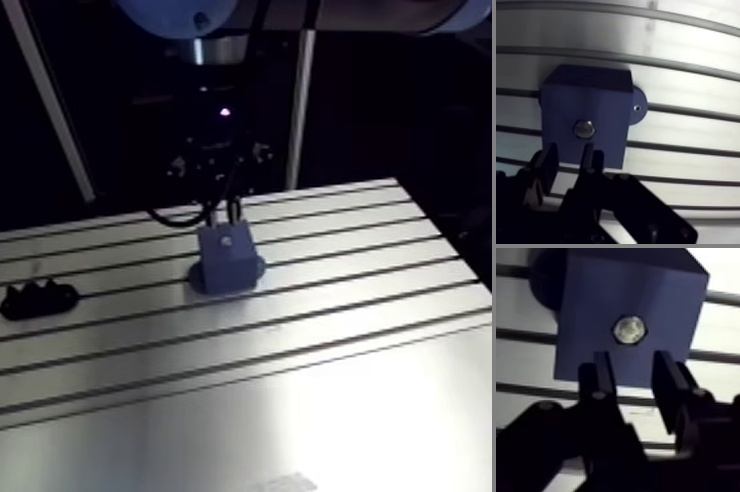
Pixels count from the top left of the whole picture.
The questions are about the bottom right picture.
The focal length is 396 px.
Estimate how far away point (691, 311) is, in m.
0.202
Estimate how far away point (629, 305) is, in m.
0.202
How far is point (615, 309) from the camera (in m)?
0.203
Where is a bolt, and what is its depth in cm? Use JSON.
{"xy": [629, 329], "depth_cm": 20.8}
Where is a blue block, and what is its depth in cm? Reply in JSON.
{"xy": [591, 286], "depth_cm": 19.7}
